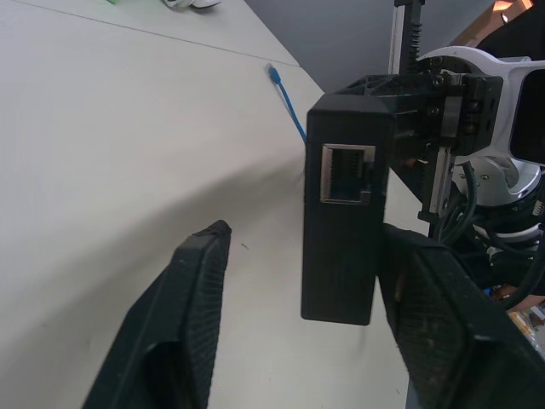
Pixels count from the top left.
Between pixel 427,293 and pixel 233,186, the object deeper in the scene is pixel 233,186.
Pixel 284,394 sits 174 millimetres from the camera.
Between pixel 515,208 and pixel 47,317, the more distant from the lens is pixel 515,208.
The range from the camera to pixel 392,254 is 89 millimetres.
